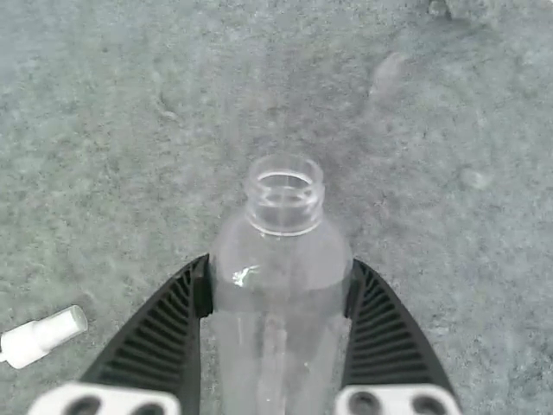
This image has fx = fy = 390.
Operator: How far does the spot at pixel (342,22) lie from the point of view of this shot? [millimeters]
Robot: 325 millimeters.
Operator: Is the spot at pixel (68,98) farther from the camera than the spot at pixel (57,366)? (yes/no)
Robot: Yes.
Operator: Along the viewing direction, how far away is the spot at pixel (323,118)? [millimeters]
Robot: 298 millimeters.
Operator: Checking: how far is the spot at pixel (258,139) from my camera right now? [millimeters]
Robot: 291 millimeters.
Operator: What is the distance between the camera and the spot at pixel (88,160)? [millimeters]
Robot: 279 millimeters.
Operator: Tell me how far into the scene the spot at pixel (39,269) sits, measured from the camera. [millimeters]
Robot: 257 millimeters.
